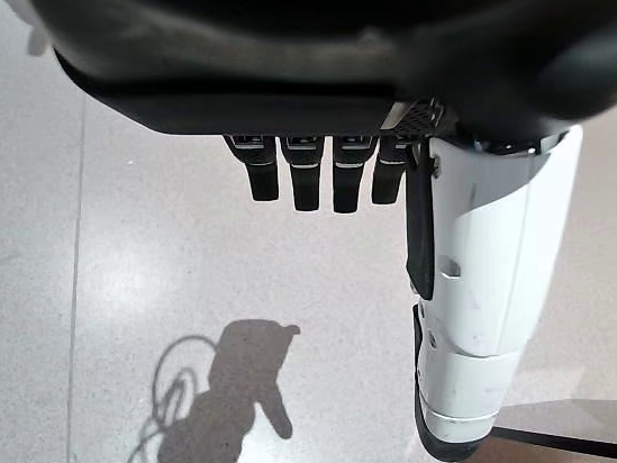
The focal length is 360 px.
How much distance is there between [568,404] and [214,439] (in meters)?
0.524

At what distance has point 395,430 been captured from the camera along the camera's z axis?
19.73 inches

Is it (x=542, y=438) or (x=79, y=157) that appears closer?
(x=542, y=438)

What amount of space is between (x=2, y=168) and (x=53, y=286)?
0.822 feet

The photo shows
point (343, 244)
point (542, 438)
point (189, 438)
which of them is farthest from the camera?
point (343, 244)

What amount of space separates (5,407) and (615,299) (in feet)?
3.196

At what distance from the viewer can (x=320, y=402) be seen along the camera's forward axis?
0.509 m

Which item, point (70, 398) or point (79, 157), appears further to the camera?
point (79, 157)

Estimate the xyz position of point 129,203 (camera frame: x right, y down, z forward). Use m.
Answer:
(-0.299, -0.046, 0.638)

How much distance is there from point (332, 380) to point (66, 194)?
0.522 metres

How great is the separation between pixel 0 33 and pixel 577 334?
4.236 ft

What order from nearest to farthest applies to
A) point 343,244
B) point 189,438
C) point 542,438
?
point 542,438
point 189,438
point 343,244

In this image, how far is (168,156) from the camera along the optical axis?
704 mm

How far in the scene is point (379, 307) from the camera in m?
0.601

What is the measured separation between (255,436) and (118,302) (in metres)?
0.270

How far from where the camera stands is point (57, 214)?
1.997ft

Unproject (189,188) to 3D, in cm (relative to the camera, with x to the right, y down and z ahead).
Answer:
(-21.3, -7.8, 67.4)

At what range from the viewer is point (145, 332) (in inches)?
20.87

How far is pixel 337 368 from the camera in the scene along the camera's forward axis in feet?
1.767

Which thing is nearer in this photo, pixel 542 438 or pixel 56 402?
pixel 542 438

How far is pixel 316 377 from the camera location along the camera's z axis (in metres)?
0.527

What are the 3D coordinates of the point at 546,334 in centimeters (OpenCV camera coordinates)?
(41.1, 17.7, 60.7)

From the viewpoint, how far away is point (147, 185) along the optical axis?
0.662 meters
